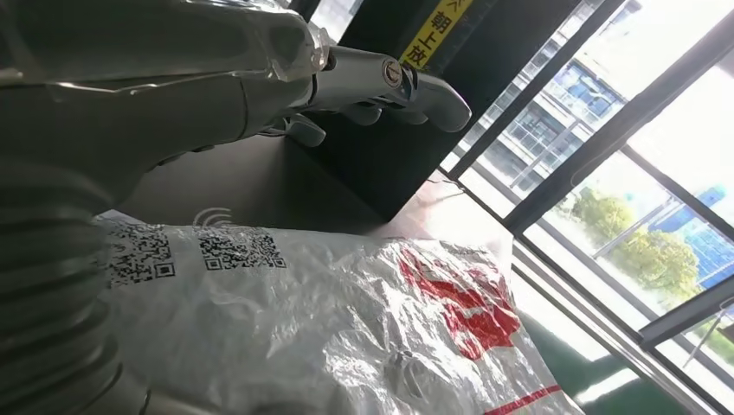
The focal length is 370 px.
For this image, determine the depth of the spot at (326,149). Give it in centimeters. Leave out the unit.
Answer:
39
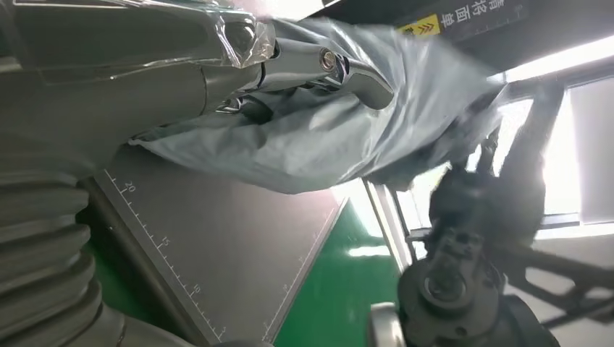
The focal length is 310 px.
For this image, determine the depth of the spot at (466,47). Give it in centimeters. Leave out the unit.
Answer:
36
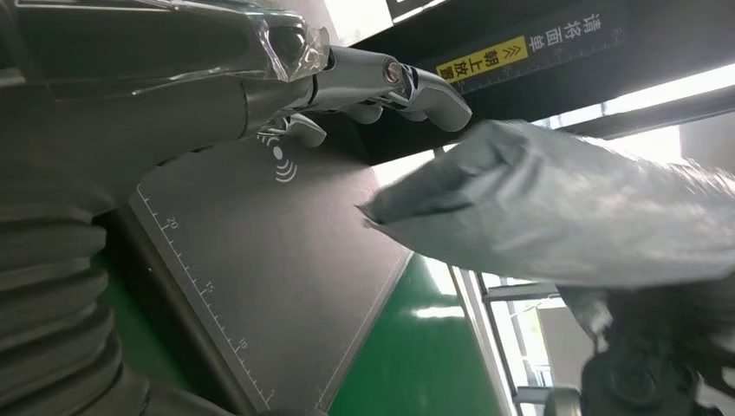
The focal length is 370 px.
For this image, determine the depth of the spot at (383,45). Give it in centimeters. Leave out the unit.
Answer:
43
